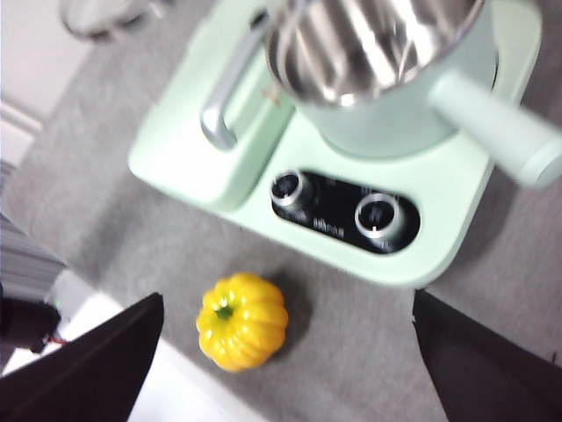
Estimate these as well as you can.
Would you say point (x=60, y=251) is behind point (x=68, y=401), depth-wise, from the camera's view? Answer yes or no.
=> Yes
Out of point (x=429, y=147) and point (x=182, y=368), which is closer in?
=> Point (x=429, y=147)
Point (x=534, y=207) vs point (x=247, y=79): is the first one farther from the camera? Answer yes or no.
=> No
